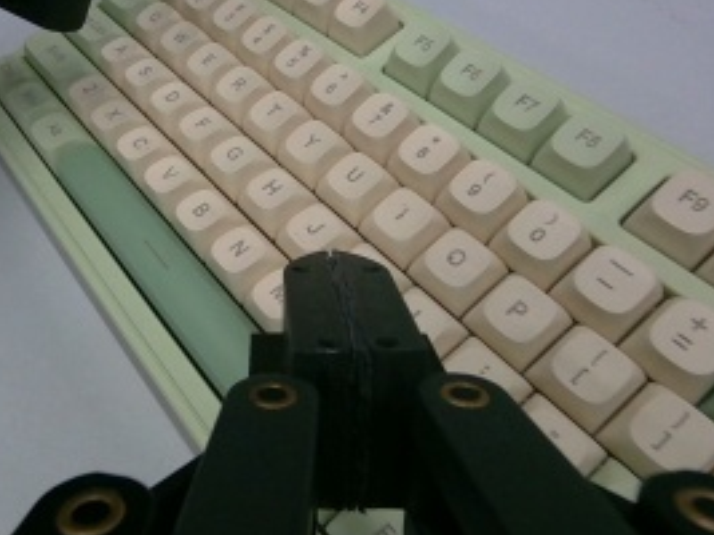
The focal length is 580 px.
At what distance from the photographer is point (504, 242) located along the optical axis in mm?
149

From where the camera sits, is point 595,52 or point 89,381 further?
point 595,52

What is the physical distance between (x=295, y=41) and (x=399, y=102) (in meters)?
0.047

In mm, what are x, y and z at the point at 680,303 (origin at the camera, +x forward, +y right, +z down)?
(134, 68, 8)

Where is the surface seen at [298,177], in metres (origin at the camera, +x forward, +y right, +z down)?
(0.172, -0.018, -0.027)

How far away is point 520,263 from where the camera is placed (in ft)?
0.482

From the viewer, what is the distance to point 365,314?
0.082m

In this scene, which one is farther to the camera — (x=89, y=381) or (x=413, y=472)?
(x=89, y=381)

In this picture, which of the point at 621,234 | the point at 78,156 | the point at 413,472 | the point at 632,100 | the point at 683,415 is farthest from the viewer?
the point at 632,100

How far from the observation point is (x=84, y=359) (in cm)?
17.4

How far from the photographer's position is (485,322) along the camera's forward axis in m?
0.141

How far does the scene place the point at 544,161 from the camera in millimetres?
160

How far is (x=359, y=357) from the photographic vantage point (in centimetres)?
7.3

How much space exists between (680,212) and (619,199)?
0.016 metres

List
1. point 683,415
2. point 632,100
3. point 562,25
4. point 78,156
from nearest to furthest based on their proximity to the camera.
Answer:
1. point 683,415
2. point 78,156
3. point 632,100
4. point 562,25

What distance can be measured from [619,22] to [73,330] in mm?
229

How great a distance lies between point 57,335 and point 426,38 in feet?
0.492

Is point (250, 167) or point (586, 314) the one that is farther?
point (250, 167)

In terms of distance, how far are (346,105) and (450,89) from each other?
3.0 cm

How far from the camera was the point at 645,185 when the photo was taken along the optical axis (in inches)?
6.18

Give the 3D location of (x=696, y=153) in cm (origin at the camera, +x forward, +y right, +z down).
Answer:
(19.8, 10.6, -3.6)

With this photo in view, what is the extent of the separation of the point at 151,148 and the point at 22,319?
0.073 metres

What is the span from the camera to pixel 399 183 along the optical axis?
0.549ft
